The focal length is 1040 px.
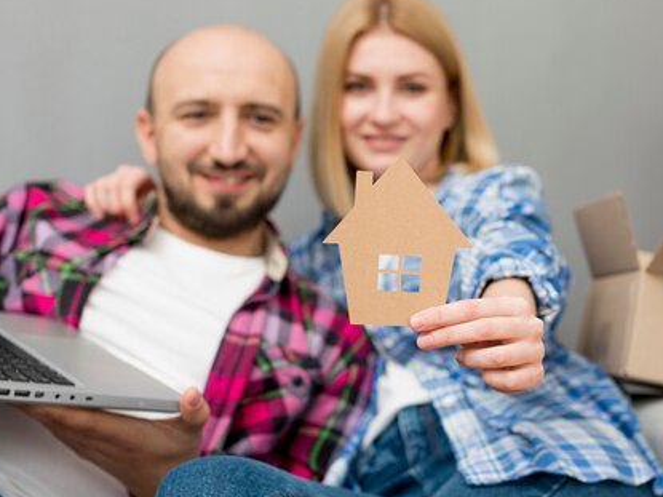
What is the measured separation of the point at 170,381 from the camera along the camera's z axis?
1.33 meters

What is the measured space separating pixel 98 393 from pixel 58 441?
0.66ft

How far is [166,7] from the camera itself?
1.88 meters

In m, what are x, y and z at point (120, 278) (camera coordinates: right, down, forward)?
(-0.29, 0.04, 1.43)

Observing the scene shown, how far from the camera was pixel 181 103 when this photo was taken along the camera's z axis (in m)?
1.45

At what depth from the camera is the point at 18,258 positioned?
1.46 metres

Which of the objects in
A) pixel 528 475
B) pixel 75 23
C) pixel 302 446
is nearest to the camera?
pixel 528 475

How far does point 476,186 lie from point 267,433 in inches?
16.9

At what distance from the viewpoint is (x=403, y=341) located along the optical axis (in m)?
1.40

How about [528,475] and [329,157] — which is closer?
[528,475]

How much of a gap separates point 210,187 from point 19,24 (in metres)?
0.63

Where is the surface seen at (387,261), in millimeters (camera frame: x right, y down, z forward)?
(68, 15, 1256)

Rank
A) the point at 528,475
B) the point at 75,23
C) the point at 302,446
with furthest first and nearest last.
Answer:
the point at 75,23 > the point at 302,446 > the point at 528,475

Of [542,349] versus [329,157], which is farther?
[329,157]

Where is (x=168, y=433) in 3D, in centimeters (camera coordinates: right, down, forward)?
(-19, 21, 121)

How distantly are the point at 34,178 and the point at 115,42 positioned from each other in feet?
0.92

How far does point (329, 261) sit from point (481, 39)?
571 millimetres

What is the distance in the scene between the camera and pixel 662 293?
1329 mm

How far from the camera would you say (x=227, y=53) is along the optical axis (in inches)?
57.6

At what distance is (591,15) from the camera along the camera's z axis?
1.90 m

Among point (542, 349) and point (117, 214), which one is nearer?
point (542, 349)

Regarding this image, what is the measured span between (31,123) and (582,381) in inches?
42.4

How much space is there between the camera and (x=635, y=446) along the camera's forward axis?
1239 mm
